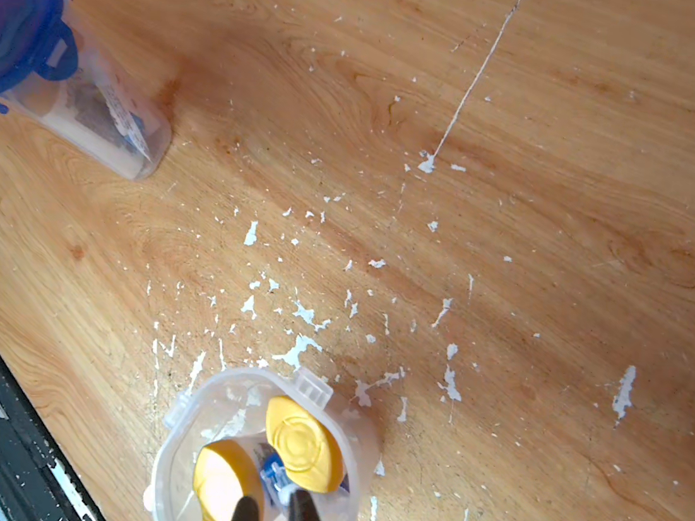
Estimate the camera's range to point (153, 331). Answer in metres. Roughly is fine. 0.32 m
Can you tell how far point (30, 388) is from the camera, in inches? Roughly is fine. 13 in
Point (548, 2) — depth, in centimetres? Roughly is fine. 34 cm
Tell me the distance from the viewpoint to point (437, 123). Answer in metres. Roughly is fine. 0.33 m
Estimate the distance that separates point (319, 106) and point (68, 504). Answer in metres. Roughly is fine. 0.36 m
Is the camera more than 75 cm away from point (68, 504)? no
